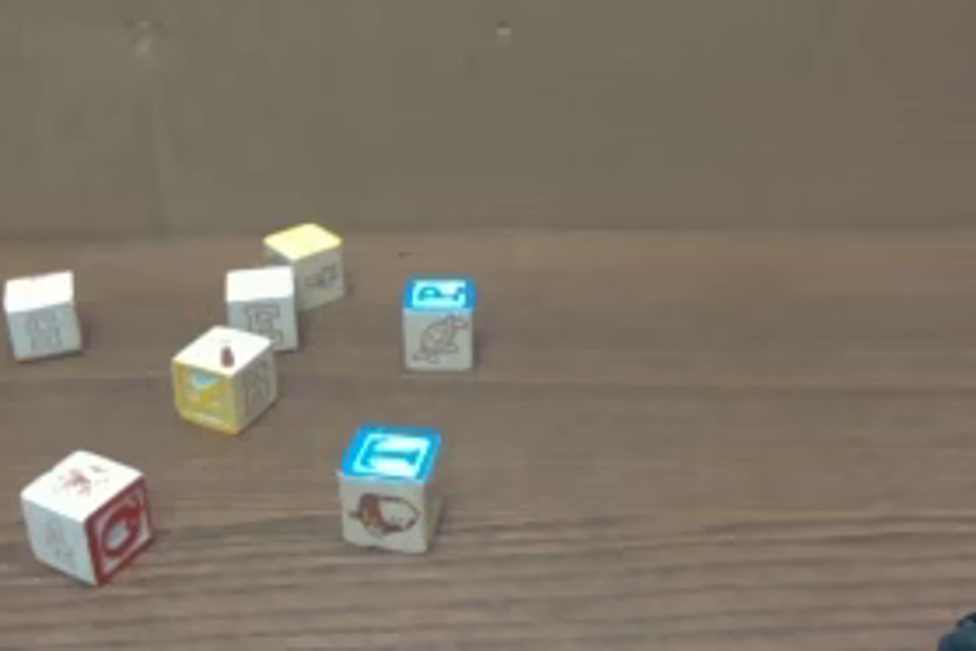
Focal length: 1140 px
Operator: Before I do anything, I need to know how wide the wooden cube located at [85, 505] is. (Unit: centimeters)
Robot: 4.4 cm
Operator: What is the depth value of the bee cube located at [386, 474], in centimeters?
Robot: 38.4 cm
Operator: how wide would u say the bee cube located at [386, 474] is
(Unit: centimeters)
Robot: 3.3 cm
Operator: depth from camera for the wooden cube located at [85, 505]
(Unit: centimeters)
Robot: 37.7 cm
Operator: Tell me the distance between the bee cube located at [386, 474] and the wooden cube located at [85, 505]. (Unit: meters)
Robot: 0.101 m
